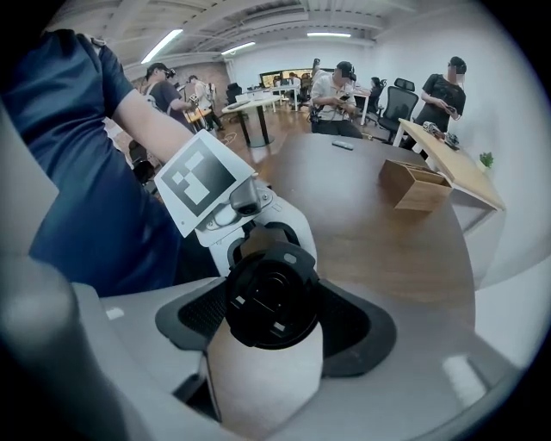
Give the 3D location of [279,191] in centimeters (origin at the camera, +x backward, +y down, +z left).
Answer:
(-41.4, -7.8, -1.7)

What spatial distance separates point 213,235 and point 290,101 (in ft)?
16.38

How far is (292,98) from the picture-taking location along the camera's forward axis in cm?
330.8

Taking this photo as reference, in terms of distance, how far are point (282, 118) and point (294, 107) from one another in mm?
1002

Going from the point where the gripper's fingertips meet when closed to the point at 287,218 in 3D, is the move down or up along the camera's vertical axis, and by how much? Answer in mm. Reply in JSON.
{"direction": "up", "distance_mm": 50}

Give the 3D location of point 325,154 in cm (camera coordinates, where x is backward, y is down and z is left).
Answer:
(-50.1, -26.0, -21.7)

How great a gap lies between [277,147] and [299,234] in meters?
2.17

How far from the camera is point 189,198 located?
4.19 inches

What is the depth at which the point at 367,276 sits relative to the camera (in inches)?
9.44

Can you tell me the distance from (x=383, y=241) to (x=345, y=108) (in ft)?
4.84

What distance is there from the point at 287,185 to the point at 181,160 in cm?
35.6

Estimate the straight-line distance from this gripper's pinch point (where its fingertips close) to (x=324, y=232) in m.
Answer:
0.25

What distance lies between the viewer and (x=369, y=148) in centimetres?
49.9

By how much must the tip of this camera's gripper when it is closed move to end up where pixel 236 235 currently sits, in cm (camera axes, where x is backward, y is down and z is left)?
(-3.8, -3.0, 3.6)

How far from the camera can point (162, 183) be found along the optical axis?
9.7cm

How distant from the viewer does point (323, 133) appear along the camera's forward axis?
116.0cm

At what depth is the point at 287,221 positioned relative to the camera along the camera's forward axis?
146 millimetres

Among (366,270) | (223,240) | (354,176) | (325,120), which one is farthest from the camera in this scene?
(325,120)

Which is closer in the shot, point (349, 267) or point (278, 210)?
point (278, 210)

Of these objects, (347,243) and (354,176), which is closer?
(347,243)

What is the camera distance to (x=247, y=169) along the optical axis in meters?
0.11

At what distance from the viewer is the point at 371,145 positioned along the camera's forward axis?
1.695ft

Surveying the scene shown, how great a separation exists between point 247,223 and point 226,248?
38mm

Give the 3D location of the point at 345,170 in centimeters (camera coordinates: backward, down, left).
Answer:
(-43.4, -17.0, -26.8)

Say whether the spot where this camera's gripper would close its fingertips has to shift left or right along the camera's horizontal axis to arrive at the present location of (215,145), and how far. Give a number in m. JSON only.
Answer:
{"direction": "left", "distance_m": 0.044}

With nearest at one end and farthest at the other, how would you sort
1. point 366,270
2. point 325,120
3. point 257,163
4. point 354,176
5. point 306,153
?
point 366,270 < point 354,176 < point 306,153 < point 325,120 < point 257,163

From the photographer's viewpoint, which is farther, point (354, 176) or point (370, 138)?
point (370, 138)
